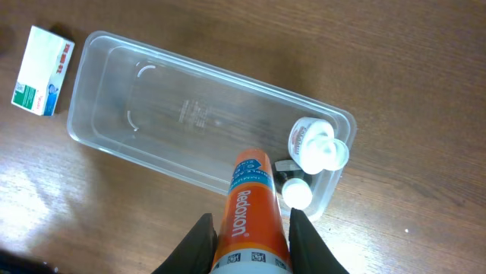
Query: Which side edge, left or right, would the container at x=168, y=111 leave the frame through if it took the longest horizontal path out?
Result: right
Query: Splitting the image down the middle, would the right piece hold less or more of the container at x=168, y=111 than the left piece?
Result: less
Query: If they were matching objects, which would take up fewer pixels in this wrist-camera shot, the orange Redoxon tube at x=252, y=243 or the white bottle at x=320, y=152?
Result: the white bottle
